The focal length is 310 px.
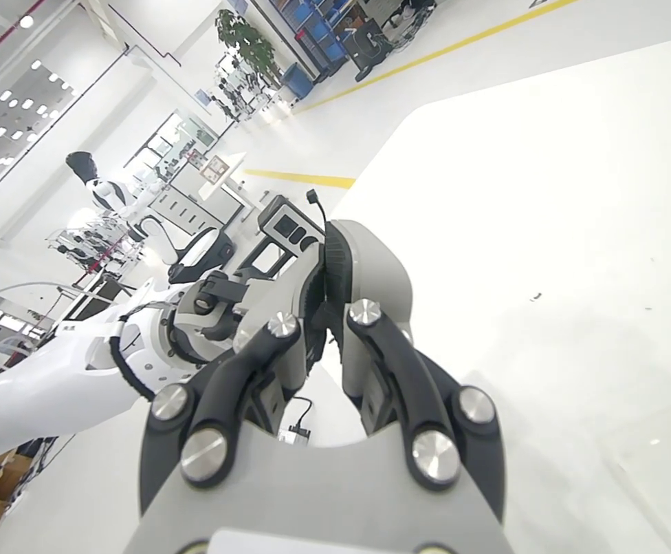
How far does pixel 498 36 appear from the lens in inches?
77.20

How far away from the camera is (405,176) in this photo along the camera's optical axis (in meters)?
0.59

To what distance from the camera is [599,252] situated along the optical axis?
0.988ft

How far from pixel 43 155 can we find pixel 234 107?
11.464ft

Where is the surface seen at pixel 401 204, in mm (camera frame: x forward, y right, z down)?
(547, 118, -136)

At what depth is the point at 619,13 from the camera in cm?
136.8

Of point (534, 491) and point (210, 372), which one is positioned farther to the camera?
point (534, 491)

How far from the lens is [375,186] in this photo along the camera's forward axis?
0.64 m

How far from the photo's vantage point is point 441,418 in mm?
69

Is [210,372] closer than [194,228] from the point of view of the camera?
Yes

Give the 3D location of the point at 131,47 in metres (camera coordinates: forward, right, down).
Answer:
(5.067, -3.820, -4.290)

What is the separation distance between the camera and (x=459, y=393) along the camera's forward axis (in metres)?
0.08

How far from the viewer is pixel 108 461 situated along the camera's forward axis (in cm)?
226.4

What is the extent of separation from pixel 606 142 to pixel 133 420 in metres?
2.96

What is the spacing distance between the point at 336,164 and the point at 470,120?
222.7 centimetres

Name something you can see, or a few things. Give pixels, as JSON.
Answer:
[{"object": "thin black zip tie", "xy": [318, 208]}]

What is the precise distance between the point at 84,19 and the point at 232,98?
9.820 feet

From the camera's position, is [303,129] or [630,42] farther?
[303,129]
